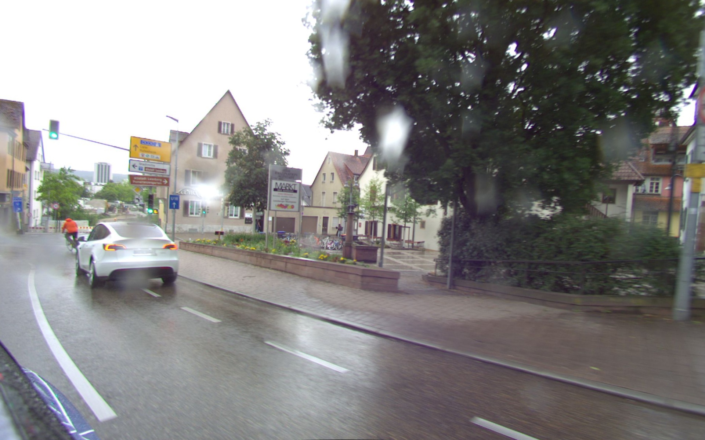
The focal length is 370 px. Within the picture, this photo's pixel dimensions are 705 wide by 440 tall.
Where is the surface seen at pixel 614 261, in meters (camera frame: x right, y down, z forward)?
(4.72, 0.73, 6.47)

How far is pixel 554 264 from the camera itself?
24.8 ft

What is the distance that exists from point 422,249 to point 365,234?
26.0 ft

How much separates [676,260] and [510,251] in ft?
11.0

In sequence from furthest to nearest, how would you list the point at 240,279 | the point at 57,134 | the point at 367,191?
the point at 367,191 → the point at 57,134 → the point at 240,279

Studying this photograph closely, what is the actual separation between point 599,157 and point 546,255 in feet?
8.41

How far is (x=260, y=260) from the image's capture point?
12.8 m

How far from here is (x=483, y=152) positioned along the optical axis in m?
7.78

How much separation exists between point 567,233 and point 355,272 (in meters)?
4.38

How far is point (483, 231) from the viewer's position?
10139mm

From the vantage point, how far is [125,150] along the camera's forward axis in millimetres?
20174

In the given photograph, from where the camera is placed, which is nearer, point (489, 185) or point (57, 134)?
point (489, 185)

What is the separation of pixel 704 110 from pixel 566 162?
2271 millimetres

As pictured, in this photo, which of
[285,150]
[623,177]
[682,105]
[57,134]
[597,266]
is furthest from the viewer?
[285,150]

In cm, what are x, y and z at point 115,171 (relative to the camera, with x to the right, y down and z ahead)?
(-1266, -250, 2004)

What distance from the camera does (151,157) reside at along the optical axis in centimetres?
2095

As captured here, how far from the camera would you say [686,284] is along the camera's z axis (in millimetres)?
5380

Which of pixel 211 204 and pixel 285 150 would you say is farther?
pixel 211 204

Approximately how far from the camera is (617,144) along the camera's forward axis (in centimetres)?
964

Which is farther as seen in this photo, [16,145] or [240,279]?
[16,145]

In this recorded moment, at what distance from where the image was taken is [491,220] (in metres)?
10.1

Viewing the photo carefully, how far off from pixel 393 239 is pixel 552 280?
25.1m

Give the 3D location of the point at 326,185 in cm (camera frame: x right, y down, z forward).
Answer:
(-289, -462, 5237)
